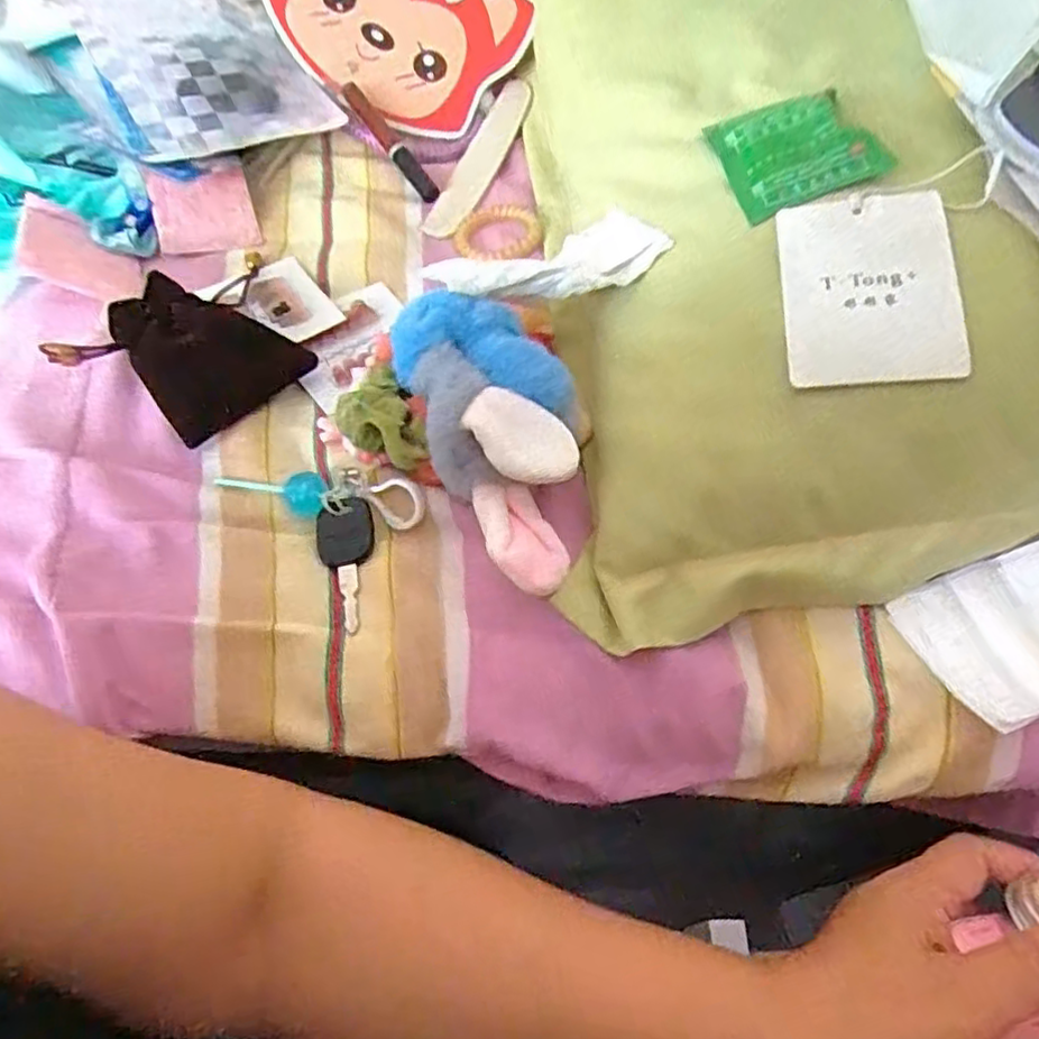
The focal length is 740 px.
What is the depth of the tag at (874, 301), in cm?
29.9
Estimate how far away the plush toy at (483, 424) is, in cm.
32.2
